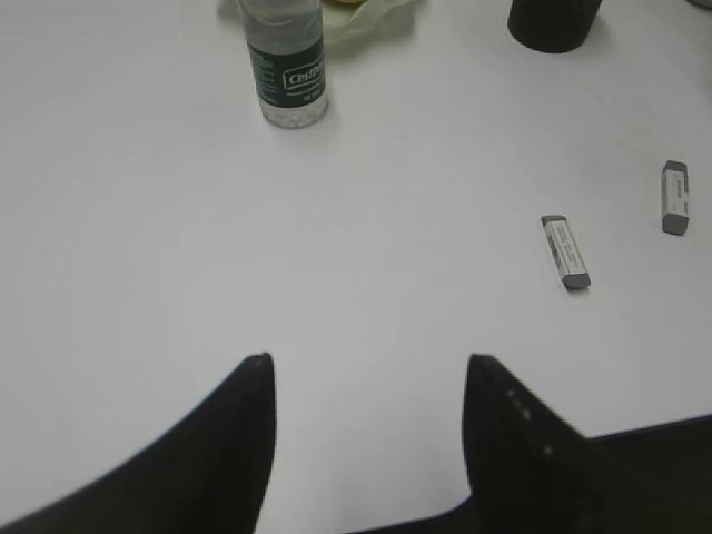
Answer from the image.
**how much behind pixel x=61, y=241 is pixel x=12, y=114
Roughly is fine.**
70 mm

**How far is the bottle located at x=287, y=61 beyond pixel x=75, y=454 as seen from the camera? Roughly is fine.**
86 mm

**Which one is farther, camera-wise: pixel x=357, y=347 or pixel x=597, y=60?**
pixel x=597, y=60

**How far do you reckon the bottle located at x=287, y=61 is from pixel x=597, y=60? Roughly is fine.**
301 mm

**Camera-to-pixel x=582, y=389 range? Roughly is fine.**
347 mm

